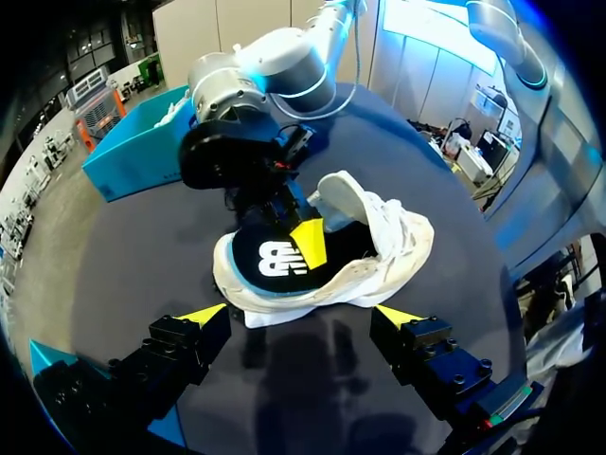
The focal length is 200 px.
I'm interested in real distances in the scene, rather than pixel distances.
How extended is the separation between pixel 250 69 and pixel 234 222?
9.27 inches

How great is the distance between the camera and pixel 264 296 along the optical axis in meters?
0.163

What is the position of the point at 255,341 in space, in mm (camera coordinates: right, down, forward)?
(-56, 134, 215)

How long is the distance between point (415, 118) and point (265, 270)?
109.80 inches

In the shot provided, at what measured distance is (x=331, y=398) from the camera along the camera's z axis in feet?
0.576

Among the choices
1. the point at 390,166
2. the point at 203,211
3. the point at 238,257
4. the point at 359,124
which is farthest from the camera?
the point at 359,124

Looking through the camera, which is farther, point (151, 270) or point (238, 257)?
point (151, 270)

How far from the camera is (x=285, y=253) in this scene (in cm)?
17.3

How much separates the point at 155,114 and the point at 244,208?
0.674 metres

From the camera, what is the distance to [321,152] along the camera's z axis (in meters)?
0.415

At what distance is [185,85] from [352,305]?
76.0 centimetres

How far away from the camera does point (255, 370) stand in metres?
0.195

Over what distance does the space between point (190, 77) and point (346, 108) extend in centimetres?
51.6

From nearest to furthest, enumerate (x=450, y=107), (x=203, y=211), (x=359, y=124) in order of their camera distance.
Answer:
1. (x=203, y=211)
2. (x=359, y=124)
3. (x=450, y=107)

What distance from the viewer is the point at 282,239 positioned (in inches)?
6.98

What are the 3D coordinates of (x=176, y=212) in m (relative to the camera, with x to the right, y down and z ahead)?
(-0.234, -0.037, 0.323)

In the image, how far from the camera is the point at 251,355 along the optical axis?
0.672 ft

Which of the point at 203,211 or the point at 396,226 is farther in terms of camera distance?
the point at 203,211

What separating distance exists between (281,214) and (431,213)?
1.006 ft

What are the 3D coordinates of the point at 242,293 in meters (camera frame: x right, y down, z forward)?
(-0.049, 0.052, 0.159)

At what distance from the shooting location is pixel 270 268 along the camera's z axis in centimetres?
16.6

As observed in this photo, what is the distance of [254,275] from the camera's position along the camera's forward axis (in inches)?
6.33

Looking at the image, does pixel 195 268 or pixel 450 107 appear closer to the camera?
pixel 195 268
